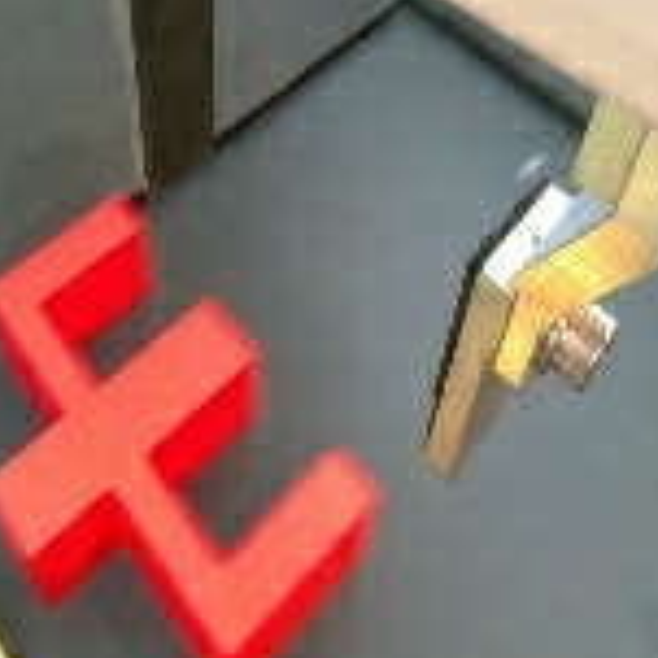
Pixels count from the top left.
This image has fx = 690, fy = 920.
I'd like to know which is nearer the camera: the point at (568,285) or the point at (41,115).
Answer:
point at (568,285)
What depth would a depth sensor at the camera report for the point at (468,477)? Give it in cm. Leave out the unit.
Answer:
27.7
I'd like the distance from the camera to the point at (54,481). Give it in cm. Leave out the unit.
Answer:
22.3
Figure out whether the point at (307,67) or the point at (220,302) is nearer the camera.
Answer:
point at (220,302)
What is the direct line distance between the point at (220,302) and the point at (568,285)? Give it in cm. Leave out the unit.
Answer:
21.6
